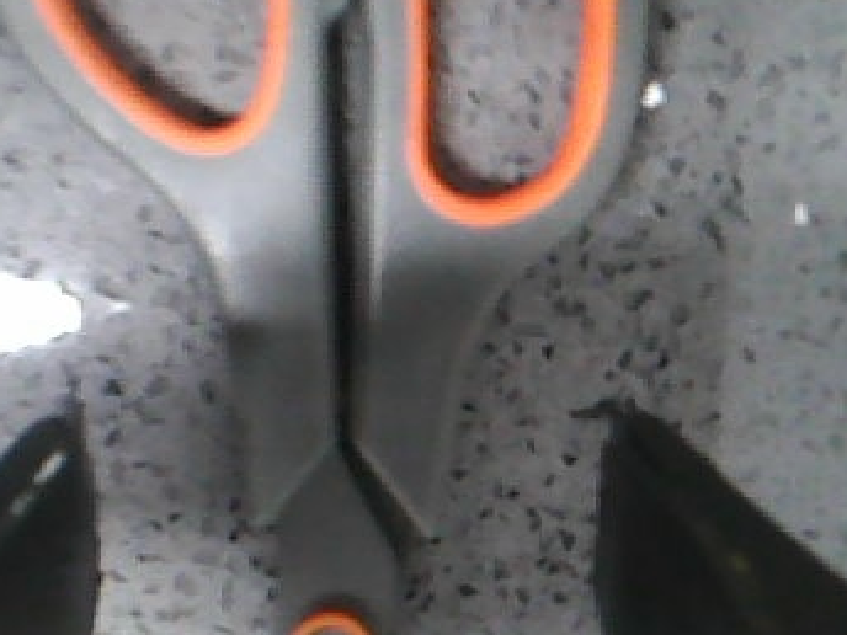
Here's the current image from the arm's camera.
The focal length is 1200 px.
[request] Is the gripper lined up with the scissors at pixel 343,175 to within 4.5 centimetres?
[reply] Yes.
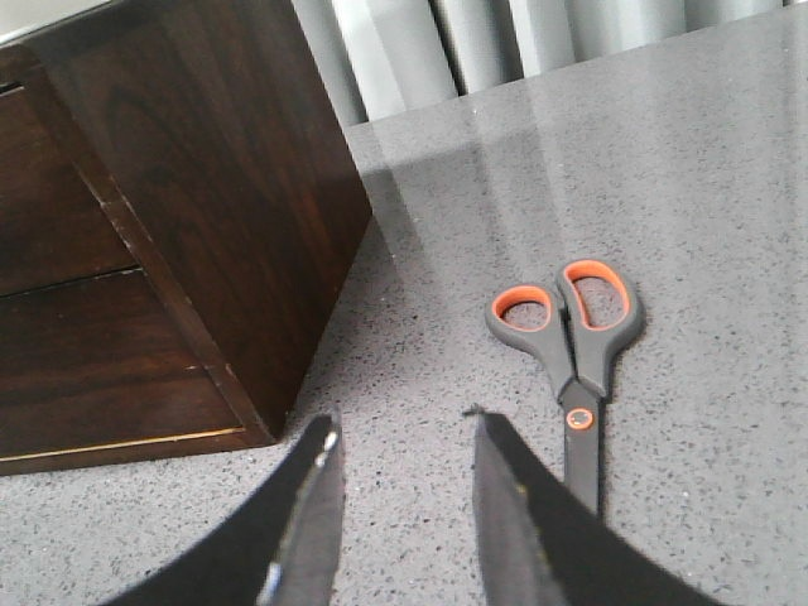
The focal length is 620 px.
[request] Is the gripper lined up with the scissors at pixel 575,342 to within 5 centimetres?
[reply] No.
